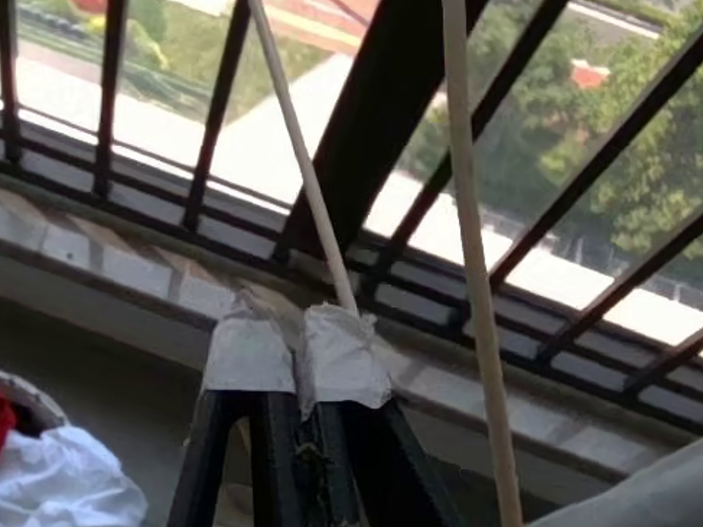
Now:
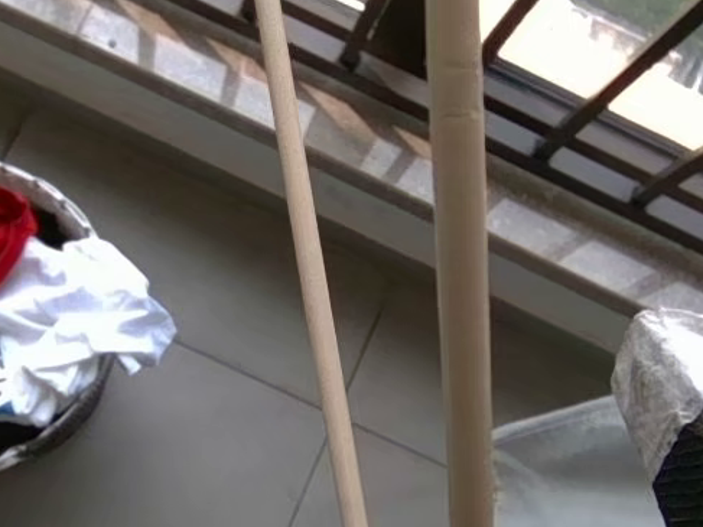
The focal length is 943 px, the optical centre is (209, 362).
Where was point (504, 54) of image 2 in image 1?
[413, 243]
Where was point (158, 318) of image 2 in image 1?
[132, 494]
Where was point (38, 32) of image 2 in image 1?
[2, 250]
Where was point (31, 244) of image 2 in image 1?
[11, 435]
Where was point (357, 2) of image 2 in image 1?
[283, 208]
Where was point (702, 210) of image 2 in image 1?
[597, 360]
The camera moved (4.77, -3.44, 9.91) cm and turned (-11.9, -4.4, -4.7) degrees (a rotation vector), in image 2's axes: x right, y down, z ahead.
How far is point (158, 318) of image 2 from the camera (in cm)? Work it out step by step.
Same point in image 1: (132, 494)
Lens distortion: small
Without the rotation = (132, 494) rotated by (11.9, 4.4, 4.7) degrees = (203, 293)
Disparity in x = 203 − 158 = 45 px
Pixels from centre = 203 − 209 = -6 px
Depth = (focal length × move right − pixels from centre × move ahead) ÷ disparity = (943 × 4.77 − (-6) × 9.91) ÷ 45 = (4498.11 − (-59.46)) ÷ 45 = 4557.57 ÷ 45 = 101.3 cm
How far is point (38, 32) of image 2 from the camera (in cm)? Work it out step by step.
Same point in image 1: (2, 250)
Lens distortion: small
Without the rotation = (2, 250) rotated by (11.9, 4.4, 4.7) degrees = (87, 32)
Disparity in x = 87 − 38 = 49 px
Pixels from centre = 87 − 209 = -122 px
Depth = (focal length × move right − pixels from centre × move ahead) ÷ disparity = (943 × 4.77 − (-122) × 9.91) ÷ 49 = (4498.11 − (-1209.02)) ÷ 49 = 5707.13 ÷ 49 = 116.5 cm
